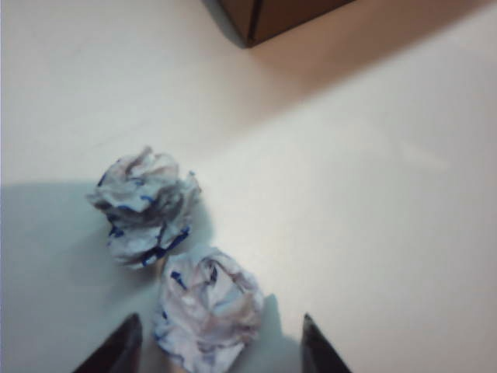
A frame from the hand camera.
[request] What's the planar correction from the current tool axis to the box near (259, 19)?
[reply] 0.4 inches to the right; 2.7 inches up
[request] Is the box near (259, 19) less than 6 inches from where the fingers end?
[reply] Yes
